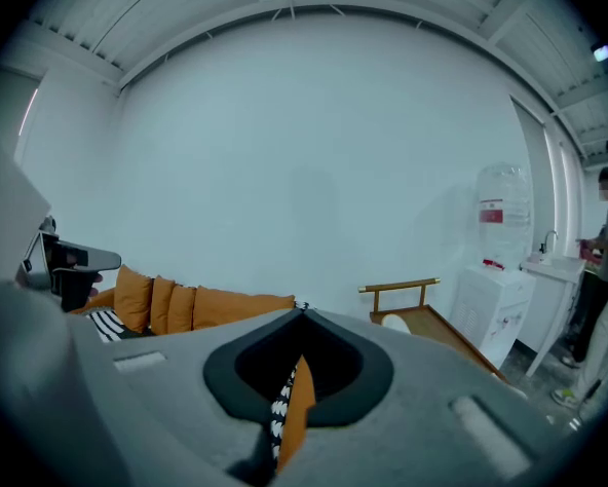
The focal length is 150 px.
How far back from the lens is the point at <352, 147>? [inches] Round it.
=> It's 25 inches away.
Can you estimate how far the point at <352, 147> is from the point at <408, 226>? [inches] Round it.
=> roughly 18 inches
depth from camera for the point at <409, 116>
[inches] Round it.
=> The point at <409, 116> sits about 22 inches away.
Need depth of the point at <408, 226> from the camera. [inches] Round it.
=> It's about 26 inches away.
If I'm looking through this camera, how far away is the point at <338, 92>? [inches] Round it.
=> Somewhere near 23 inches.
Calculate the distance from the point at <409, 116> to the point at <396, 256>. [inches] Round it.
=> Best guess: 29 inches.
